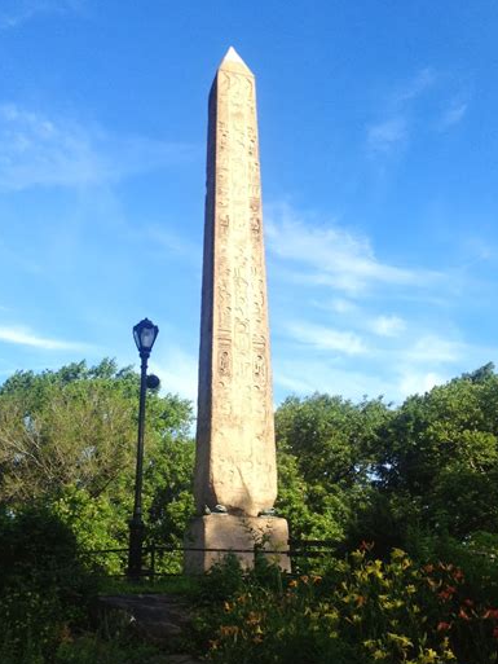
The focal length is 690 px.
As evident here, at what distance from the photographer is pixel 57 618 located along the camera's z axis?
6831 millimetres

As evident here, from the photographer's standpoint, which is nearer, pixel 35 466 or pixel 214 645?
pixel 214 645

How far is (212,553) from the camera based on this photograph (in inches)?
410

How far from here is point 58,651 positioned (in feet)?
16.4

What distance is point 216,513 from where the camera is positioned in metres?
10.8

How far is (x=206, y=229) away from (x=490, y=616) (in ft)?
30.3

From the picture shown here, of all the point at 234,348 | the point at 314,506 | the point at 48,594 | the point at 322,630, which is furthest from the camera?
the point at 314,506

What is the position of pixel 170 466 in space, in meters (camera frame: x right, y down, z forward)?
(-3.61, 6.16, 31.32)

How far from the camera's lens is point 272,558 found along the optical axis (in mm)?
9621

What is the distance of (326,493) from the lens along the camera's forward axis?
1187 inches

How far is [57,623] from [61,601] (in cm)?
86

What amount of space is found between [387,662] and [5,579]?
4524 millimetres

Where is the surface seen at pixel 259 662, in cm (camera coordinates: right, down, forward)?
(7, 232, 480)

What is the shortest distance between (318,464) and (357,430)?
2827 millimetres

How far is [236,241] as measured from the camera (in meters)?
12.5

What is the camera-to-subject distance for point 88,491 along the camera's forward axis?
101 feet

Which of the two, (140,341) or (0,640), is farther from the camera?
(140,341)

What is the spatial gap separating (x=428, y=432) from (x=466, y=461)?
2.35 m

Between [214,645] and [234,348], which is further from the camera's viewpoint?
[234,348]

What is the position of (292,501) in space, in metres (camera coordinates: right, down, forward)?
(1.75, 6.76, 27.33)

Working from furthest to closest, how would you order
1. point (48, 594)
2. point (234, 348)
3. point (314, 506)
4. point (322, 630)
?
1. point (314, 506)
2. point (234, 348)
3. point (48, 594)
4. point (322, 630)

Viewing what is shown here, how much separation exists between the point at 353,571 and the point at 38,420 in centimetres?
2735

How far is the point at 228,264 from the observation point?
40.2 feet
